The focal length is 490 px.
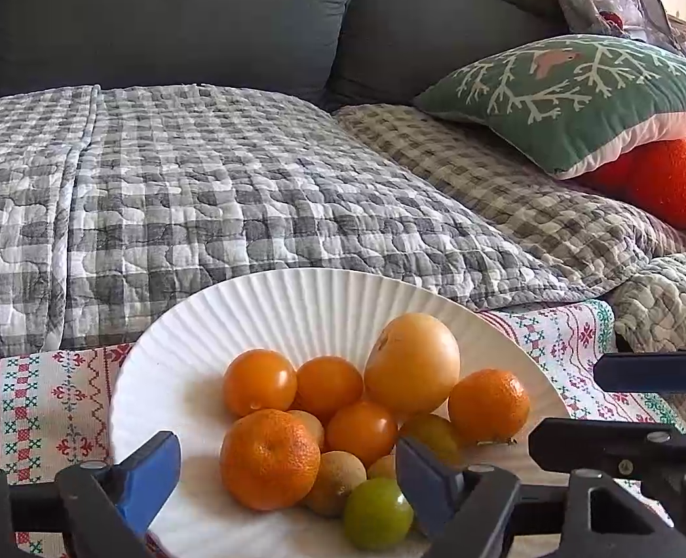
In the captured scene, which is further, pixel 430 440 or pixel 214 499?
pixel 430 440

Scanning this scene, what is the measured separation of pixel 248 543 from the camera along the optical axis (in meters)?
0.149

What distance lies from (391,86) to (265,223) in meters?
0.560

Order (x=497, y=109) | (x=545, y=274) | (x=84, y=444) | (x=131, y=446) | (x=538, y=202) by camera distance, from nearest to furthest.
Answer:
1. (x=131, y=446)
2. (x=84, y=444)
3. (x=545, y=274)
4. (x=538, y=202)
5. (x=497, y=109)

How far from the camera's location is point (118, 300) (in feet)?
0.825

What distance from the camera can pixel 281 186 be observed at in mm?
341

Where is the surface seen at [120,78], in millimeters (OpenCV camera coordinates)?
(-310, -298, 610)

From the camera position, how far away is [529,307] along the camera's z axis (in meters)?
0.337

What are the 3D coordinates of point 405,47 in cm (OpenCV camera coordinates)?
(11.3, -39.1, 75.5)

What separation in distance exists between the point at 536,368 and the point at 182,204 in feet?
0.765

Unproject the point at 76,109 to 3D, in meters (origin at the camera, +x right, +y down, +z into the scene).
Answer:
(-0.310, -0.212, 0.498)

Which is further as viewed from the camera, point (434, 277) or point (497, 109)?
point (497, 109)

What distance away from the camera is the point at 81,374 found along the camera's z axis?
219 mm

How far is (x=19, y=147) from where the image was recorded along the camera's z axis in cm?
34.2

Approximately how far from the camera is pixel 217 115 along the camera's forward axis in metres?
0.546

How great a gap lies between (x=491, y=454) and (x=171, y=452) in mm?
150

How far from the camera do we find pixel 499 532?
0.073 metres

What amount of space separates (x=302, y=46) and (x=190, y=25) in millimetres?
173

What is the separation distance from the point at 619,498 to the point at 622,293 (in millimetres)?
340

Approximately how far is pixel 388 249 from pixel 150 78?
51.0cm

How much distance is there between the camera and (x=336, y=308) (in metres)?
0.275

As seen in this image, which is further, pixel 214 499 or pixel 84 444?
pixel 84 444

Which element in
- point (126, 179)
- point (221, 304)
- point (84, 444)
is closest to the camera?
point (84, 444)
